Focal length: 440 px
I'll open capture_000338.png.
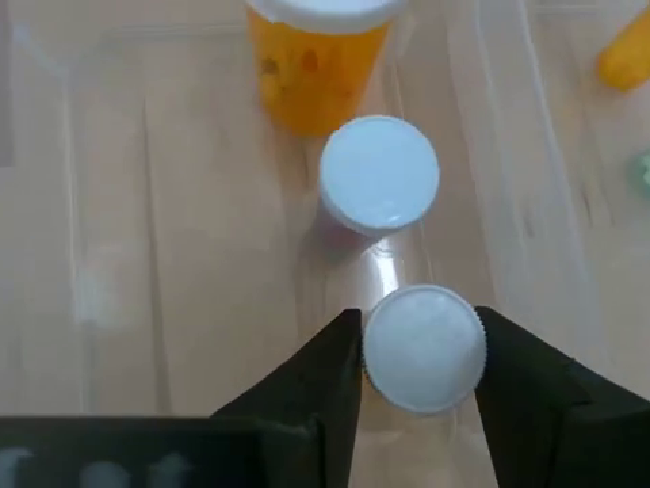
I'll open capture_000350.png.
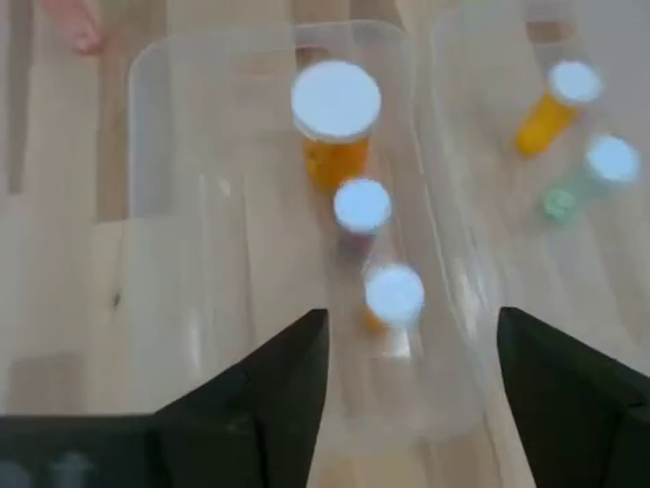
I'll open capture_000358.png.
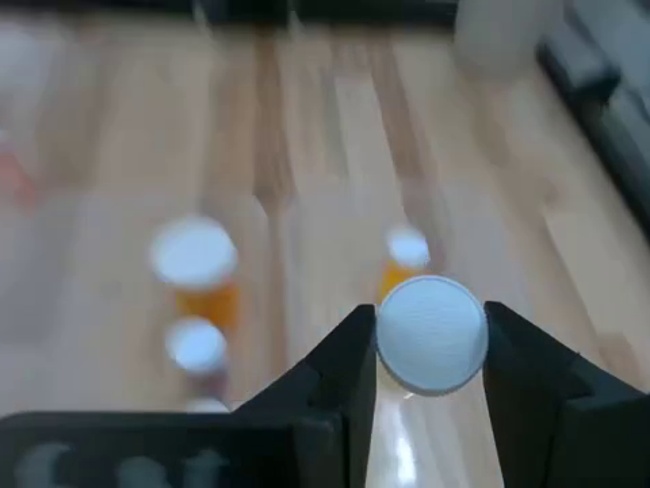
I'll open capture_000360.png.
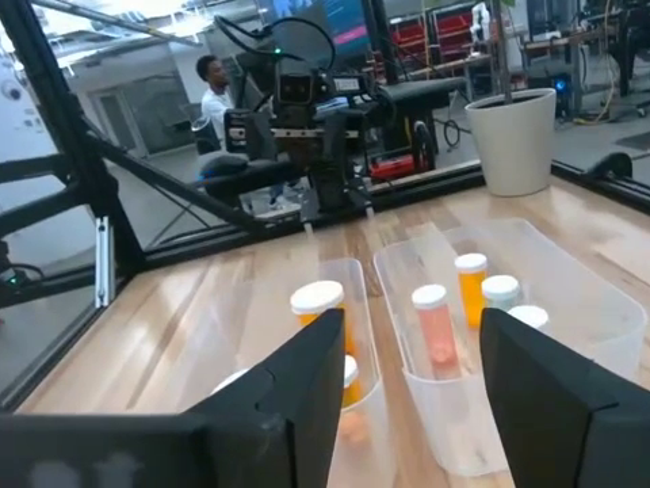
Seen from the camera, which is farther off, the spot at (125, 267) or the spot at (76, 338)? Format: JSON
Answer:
{"answer": "spot at (125, 267)"}
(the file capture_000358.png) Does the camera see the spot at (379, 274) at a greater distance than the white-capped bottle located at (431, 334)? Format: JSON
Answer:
{"answer": true}
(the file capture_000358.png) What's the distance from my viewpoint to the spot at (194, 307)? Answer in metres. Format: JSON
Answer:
{"answer_m": 0.278}
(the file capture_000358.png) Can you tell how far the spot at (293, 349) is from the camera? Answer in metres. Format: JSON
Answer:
{"answer_m": 0.314}
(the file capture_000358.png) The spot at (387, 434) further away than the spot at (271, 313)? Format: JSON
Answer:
{"answer": false}
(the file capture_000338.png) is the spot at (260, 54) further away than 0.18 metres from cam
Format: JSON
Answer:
{"answer": false}
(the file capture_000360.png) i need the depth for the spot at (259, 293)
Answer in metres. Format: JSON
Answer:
{"answer_m": 0.537}
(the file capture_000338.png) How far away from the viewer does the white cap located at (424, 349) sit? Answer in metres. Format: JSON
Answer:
{"answer_m": 0.088}
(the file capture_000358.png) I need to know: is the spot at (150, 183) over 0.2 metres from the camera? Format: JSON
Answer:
{"answer": true}
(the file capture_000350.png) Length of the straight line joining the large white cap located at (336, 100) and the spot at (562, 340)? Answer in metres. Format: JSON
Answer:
{"answer_m": 0.167}
